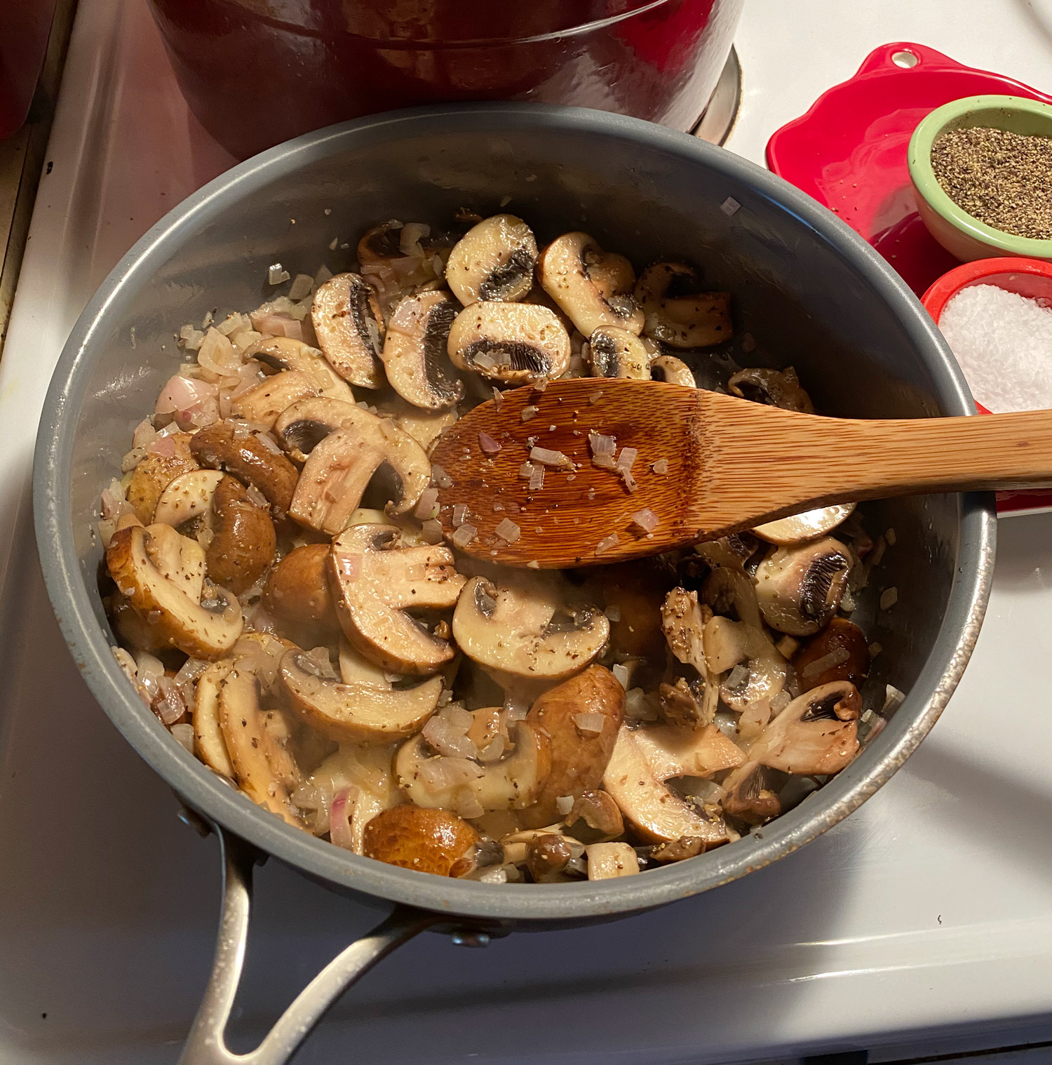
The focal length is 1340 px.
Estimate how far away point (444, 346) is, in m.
0.453
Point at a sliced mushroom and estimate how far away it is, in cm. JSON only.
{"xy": [575, 738], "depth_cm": 37.0}
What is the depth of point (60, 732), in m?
0.398
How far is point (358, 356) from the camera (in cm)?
44.9
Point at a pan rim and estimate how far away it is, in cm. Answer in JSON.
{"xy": [406, 879], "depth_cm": 30.8}
